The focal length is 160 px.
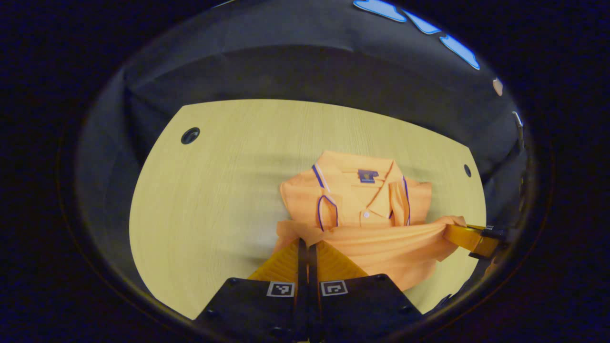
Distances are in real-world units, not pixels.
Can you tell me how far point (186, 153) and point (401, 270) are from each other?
21.50 inches

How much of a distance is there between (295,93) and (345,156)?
24.7 centimetres

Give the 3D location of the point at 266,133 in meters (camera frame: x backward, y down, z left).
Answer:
(-0.334, -0.111, 0.090)

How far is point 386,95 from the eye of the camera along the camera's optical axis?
1.049 ft

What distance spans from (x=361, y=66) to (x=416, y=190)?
343 mm

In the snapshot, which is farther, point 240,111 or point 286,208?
point 240,111

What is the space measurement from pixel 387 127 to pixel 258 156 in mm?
357

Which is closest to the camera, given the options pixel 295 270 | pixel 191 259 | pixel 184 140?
pixel 295 270

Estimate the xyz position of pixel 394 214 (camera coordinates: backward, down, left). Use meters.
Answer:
(-0.245, 0.085, -0.170)

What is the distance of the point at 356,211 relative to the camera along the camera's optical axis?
250 mm

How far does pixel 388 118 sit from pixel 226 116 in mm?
480

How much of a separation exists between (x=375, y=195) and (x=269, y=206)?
19.8cm

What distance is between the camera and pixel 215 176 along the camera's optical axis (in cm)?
27.7

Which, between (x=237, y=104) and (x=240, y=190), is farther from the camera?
(x=237, y=104)

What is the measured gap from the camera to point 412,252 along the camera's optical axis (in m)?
0.19

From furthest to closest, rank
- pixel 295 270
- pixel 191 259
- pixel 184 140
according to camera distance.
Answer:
pixel 184 140 > pixel 191 259 > pixel 295 270

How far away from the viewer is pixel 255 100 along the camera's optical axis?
0.39m

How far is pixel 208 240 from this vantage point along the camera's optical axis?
21.4 centimetres

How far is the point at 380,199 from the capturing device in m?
0.26

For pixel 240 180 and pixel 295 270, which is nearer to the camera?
pixel 295 270

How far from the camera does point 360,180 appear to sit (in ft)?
0.91

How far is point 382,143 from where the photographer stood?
1.122 feet

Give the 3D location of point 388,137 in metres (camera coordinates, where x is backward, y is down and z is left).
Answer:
(-0.353, -0.113, -0.223)
